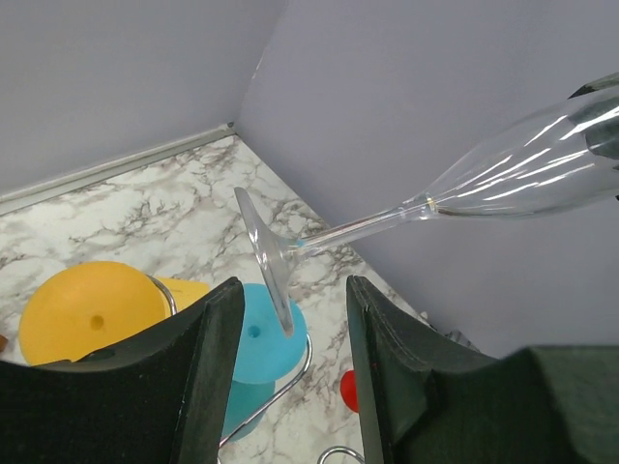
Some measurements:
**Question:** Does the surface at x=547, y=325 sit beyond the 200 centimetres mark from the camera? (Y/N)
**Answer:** N

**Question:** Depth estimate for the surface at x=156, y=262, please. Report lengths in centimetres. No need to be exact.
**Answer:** I'd estimate 63 centimetres.

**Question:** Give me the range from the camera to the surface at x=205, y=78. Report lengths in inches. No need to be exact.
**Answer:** Estimated at 30 inches.

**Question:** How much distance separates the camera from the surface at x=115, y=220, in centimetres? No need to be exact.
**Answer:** Depth: 64 centimetres.

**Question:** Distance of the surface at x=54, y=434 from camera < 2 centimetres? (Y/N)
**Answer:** N

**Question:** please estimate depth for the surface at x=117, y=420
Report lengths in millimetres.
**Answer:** 54 millimetres, roughly.

